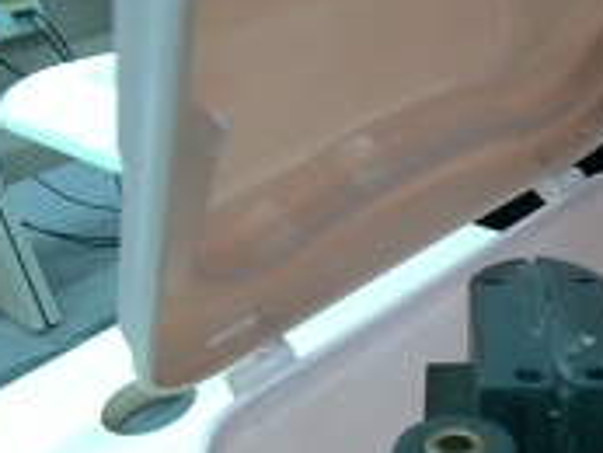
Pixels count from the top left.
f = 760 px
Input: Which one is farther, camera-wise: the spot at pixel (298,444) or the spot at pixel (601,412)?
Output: The spot at pixel (298,444)
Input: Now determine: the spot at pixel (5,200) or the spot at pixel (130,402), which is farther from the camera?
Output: The spot at pixel (5,200)
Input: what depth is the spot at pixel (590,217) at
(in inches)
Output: 11.5 in
